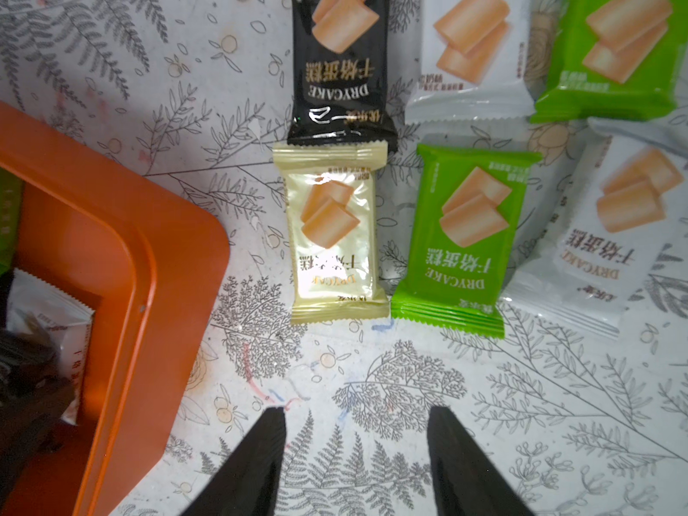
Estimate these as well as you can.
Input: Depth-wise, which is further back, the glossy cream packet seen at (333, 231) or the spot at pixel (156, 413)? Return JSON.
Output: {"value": "spot at pixel (156, 413)"}
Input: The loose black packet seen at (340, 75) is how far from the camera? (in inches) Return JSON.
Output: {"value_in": 5.0}
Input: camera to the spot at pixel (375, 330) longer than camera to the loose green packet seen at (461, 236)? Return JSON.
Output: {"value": true}
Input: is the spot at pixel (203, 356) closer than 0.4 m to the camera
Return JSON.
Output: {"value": true}
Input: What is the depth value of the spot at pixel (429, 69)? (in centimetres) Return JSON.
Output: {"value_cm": 12.1}
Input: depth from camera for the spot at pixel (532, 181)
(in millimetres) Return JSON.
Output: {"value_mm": 134}
